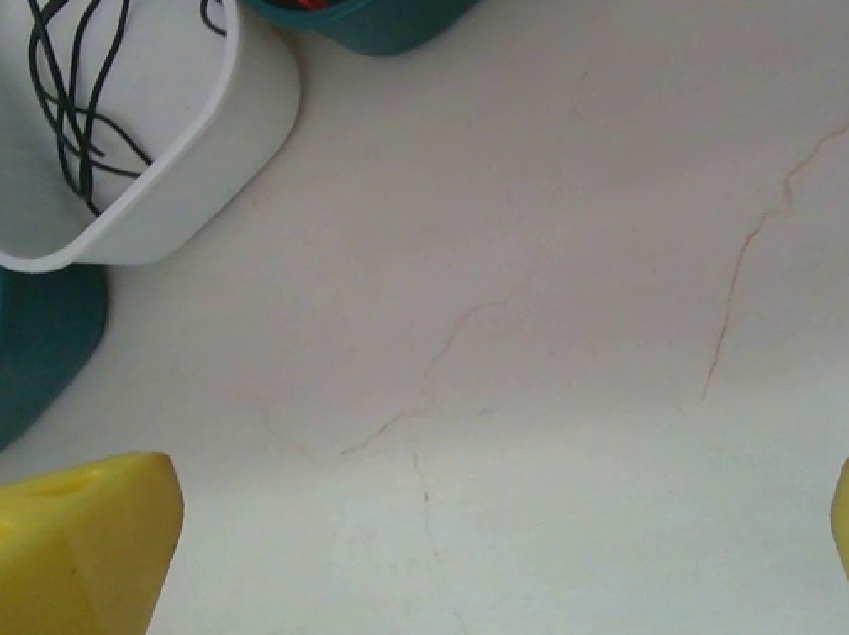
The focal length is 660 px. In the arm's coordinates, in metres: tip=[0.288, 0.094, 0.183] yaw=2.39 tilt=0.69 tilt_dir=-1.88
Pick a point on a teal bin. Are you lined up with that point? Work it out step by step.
Teal bin: at (387, 10)
Going straight down, the gripper lands at: (652, 406)
Offset right in the picture ≈ -0.090 m
Offset up in the picture ≈ 0.151 m
Picture right, in the arm's axes = (cos(yaw), sin(yaw)) = (cos(2.39), sin(2.39)) = (-0.731, 0.683)
Picture up, in the arm's axes = (-sin(yaw), cos(yaw)) = (-0.683, -0.731)
Move = offset right × picture right + offset up × picture up = -0.090 × (-0.731, 0.683) + 0.151 × (-0.683, -0.731) = (-0.037, -0.172) m
Goal = tip + move = (0.288, 0.094) + (-0.037, -0.172) = (0.251, -0.078) m
Distance to move = √((-0.037)² + (-0.172)²) = 0.176 m
Lined up (within 0.02 m)? 0.176 ≥ 0.02, so no
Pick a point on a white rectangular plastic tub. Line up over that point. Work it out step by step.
White rectangular plastic tub: at (210, 101)
Going straight down, the gripper lands at: (652, 406)
Offset right in the picture ≈ -0.159 m
Offset up in the picture ≈ 0.116 m
Picture right, in the arm's axes = (cos(yaw), sin(yaw)) = (cos(2.39), sin(2.39)) = (-0.731, 0.683)
Picture up, in the arm's axes = (-sin(yaw), cos(yaw)) = (-0.683, -0.731)
Move = offset right × picture right + offset up × picture up = -0.159 × (-0.731, 0.683) + 0.116 × (-0.683, -0.731) = (0.037, -0.193) m
Goal = tip + move = (0.288, 0.094) + (0.037, -0.193) = (0.325, -0.099) m
Distance to move = √(0.037² + (-0.193)²) = 0.197 m
Lined up to begin with (within 0.02 m)? 0.197 ≥ 0.02, so no
